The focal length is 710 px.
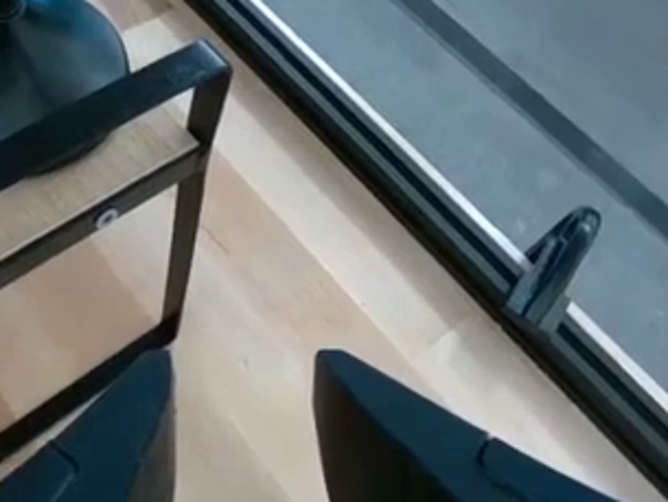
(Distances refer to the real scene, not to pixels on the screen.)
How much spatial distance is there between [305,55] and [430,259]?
0.137m

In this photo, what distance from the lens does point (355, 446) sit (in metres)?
0.089

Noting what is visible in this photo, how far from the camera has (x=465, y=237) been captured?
37.5 centimetres

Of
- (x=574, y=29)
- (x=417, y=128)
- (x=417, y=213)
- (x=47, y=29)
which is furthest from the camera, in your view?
(x=574, y=29)

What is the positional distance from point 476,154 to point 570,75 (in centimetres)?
38.6

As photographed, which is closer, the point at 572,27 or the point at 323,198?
the point at 323,198

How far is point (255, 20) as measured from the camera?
412 mm

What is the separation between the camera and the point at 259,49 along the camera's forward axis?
1.320ft

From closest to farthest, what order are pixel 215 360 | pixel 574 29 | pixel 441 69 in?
1. pixel 215 360
2. pixel 441 69
3. pixel 574 29

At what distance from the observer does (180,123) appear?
0.198 meters

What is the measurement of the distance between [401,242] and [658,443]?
0.145 meters

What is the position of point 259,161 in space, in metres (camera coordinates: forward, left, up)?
(0.383, 0.041, 0.048)

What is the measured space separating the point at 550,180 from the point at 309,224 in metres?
1.336

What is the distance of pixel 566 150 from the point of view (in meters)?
1.679

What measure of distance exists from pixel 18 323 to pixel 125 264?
0.191ft

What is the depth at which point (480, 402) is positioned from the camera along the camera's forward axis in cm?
34.9

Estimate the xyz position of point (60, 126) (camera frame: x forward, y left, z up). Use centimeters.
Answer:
(15.1, 6.1, 2.8)

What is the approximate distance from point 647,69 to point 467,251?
172.0cm

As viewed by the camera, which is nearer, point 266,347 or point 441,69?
point 266,347

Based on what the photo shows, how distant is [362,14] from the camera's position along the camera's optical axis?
68.33 inches

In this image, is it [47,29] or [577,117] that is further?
[577,117]

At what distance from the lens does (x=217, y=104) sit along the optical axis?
0.179 metres

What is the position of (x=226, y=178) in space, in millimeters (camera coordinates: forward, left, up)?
(372, 57, 38)
